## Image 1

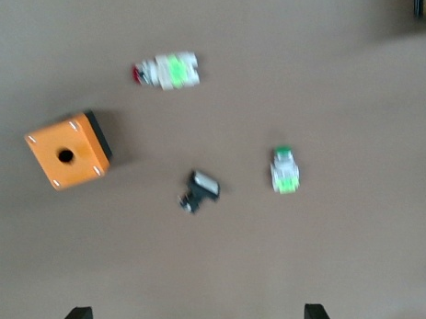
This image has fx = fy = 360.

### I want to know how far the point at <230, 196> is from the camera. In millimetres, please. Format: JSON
{"answer_mm": 562}

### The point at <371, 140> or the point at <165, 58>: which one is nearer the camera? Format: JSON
{"answer": "point at <165, 58>"}

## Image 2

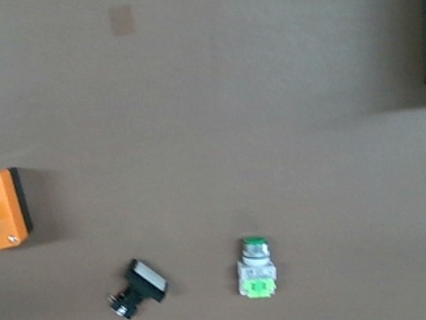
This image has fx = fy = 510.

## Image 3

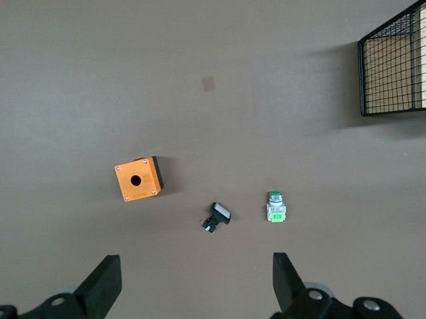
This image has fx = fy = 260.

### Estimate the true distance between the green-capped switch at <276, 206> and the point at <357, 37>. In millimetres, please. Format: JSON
{"answer_mm": 392}

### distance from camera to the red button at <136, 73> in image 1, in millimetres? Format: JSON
{"answer_mm": 474}

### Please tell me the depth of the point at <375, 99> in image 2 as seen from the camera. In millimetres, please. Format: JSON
{"answer_mm": 582}

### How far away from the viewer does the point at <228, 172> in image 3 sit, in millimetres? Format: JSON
{"answer_mm": 575}

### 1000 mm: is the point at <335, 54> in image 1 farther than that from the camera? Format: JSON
{"answer": false}

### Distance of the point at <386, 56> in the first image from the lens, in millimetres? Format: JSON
{"answer_mm": 494}

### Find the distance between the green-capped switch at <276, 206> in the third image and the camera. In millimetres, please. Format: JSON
{"answer_mm": 555}

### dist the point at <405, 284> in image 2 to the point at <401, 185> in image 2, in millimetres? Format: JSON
{"answer_mm": 117}

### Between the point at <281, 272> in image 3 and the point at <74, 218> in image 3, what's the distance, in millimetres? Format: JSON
{"answer_mm": 599}

